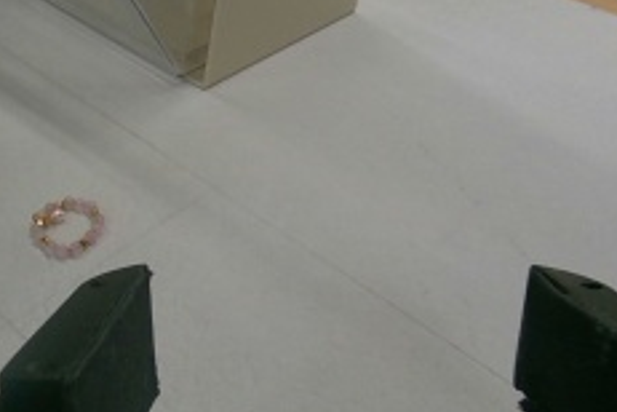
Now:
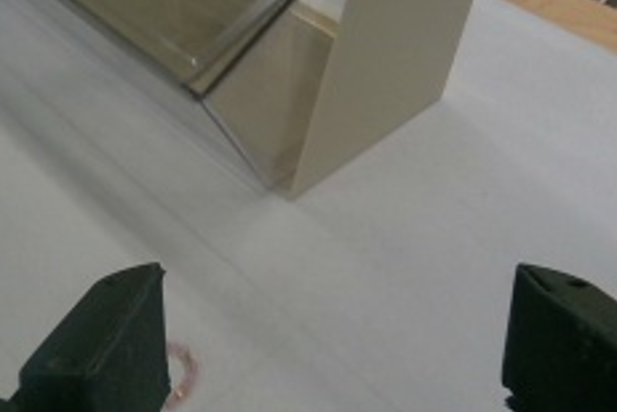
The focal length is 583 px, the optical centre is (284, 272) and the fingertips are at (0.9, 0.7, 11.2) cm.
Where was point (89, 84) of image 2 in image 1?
[2, 2]
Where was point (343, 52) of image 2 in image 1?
out of view
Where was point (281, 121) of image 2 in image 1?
[189, 23]
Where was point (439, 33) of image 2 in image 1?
out of view
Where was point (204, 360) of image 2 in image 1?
[111, 214]
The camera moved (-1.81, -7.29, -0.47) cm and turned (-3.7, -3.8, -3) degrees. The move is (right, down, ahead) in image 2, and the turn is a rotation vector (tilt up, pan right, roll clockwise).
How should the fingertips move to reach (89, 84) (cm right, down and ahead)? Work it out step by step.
Same point in image 1: (2, 2)
Lens distortion: small
Corrected for the turn = (2, 2) rotated by (3.7, 3.8, 3) degrees = (55, -50)
Disparity in y = -50 − 84 = -134 px
Pixels from centre = -50 − 272 = -322 px
Depth = (focal length × move down − pixels from centre × move ahead) ÷ disparity = (583 × (-7.29) − (-322) × (-0.47)) ÷ (-134) = (-4250.07 − 151.34) ÷ (-134) = -4401.41 ÷ (-134) = 32.8 cm
Right of the camera = (x − centre x) × depth ÷ focal length = (89 − 284) × 32.8 ÷ 583 = -11.0 cm
Down from the camera = (y − centre y) × depth ÷ focal length = (84 − 272) × 32.8 ÷ 583 = -10.6 cm
From the fingertips = (right, down, depth) − fingertips = (-11.0, -10.6, 32.8) − (0.9, 0.7, 11.2) = (-11.9, -11.3, 21.6) cm
Between the fingers? no
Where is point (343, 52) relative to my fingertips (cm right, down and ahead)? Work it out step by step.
Same point in image 1: out of view, so can't triangulate
Depth by eye ≈ 23.6 cm
Right of the camera = (x − centre x) × depth ÷ focal length = (343 − 284) × 23.6 ÷ 583 = 2.4 cm
Down from the camera = (y − centre y) × depth ÷ focal length = (52 − 272) × 23.6 ÷ 583 = -8.9 cm
From the fingertips = (right, down, depth) − fingertips = (2.4, -8.9, 23.6) − (0.9, 0.7, 11.2) = (1.5, -9.6, 12.4) cm
Between the fingers? no
